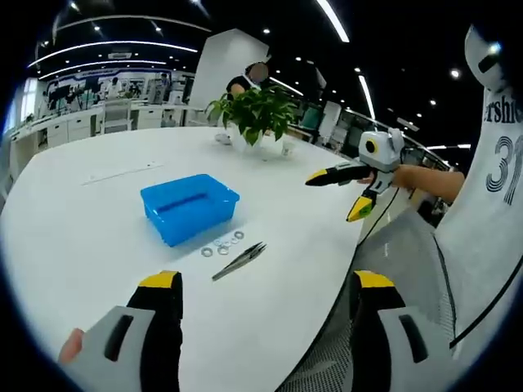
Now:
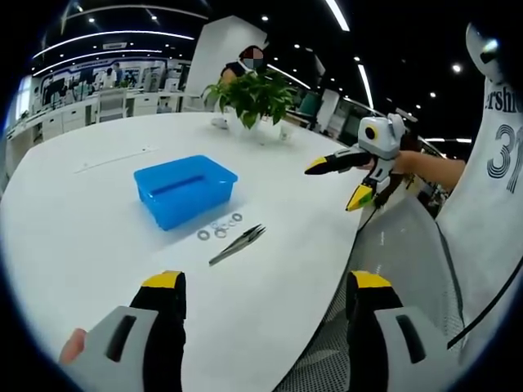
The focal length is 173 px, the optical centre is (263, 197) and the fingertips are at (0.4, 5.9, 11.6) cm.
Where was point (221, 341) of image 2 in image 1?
[222, 351]
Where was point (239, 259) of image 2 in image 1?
[241, 275]
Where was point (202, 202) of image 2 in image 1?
[205, 220]
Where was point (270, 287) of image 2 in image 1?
[270, 300]
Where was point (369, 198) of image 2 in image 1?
[369, 209]
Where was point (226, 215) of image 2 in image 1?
[229, 233]
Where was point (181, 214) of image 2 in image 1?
[186, 231]
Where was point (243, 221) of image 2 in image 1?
[245, 239]
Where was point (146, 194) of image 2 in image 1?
[152, 211]
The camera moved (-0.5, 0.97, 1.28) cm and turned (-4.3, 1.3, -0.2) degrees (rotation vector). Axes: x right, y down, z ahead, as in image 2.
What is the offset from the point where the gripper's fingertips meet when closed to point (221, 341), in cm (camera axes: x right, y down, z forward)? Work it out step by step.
Match in image 1: (222, 351)
Lens distortion: too large to triangulate
Depth by eye ≈ 13.1 cm
Right of the camera ≈ -4.5 cm
Down from the camera ≈ 15.4 cm
Offset = (right, down, depth) − fingertips = (-4.5, 15.4, 13.1) − (0.4, 5.9, 11.6) = (-4.9, 9.5, 1.5) cm
If I closed now, would that point be between the fingertips? no
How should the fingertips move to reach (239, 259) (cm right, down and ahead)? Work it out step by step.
Match in image 1: (241, 275)
Lens distortion: small
Corrected for the turn = (241, 275) rotated by (4.3, -1.3, 0.2) degrees = (237, 260)
Disparity in x = 237 − 239 = -2 px, too small to triangulate
Depth by eye ≈ 23.5 cm
Right of the camera ≈ -3.5 cm
Down from the camera ≈ 9.0 cm
Offset = (right, down, depth) − fingertips = (-3.5, 9.0, 23.5) − (0.4, 5.9, 11.6) = (-3.9, 3.1, 11.9) cm
If I closed now, would that point be between the fingertips? no
